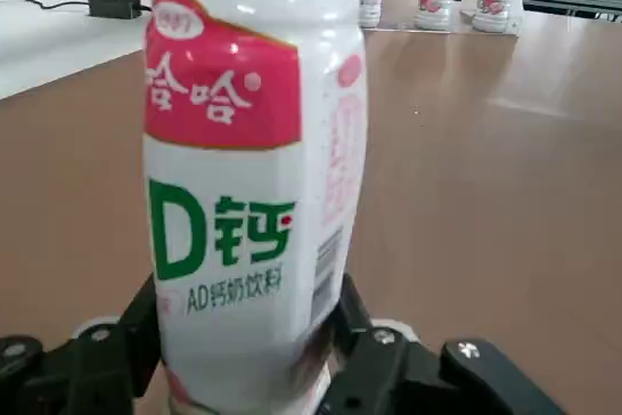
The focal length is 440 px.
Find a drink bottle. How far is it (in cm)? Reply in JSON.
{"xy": [253, 154], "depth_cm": 8.1}
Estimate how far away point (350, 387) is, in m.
0.080
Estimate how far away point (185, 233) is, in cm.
9.1
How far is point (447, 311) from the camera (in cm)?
22.7
